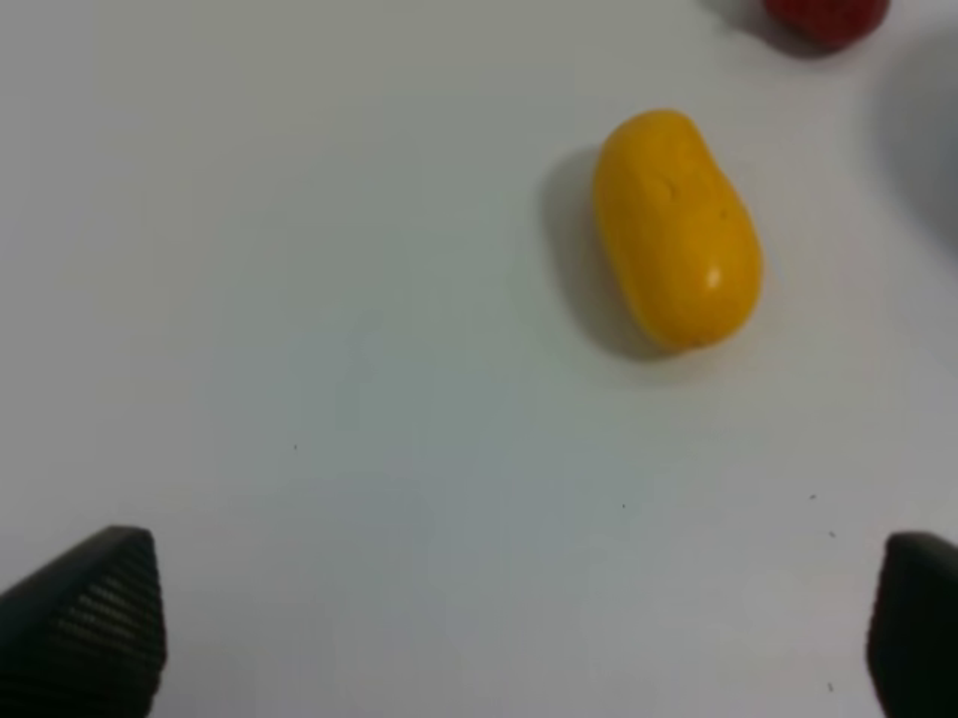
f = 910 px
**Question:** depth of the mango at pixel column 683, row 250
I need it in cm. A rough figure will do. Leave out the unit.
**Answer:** 36

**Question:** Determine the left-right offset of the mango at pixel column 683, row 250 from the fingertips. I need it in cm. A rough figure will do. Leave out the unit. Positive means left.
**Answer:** -8

